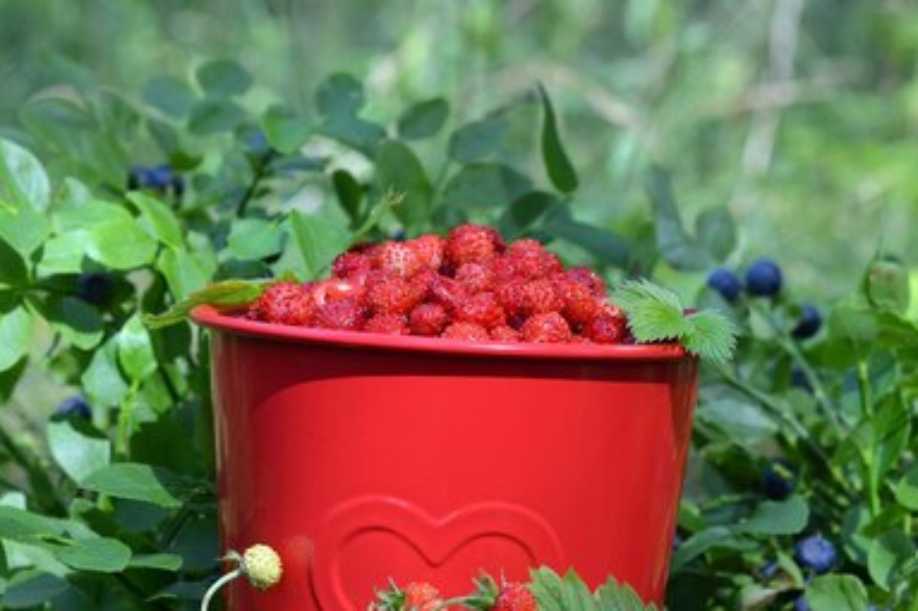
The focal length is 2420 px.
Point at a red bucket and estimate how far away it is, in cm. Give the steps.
Position in the image: (442, 466)
Endpoints: (221, 475), (686, 451)
Size in pixels = √((686 - 221)² + (475 - 451)²) = 466 px
Actual size ≈ 10.1 cm
Depth = focal length × actual size / size in pixels = 2420 × 10.1 / 466 = 52.5 cm
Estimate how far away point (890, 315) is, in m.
0.621
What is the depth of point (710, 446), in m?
0.655
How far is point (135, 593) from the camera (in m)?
0.615
